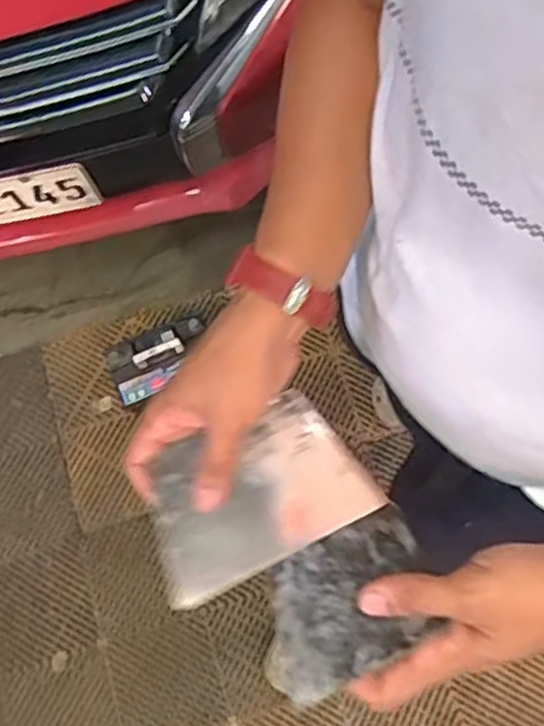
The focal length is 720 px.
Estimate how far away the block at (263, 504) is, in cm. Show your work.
Edge pixels: (168, 604), (383, 490)
Physical size ≈ 16.5 cm
Apparent size = √((383 − 168)² + (604 − 490)²) = 243 px
Distance from the camera = focal length × physical size / apparent size = 720 × 16.5 / 243 = 48.9 cm
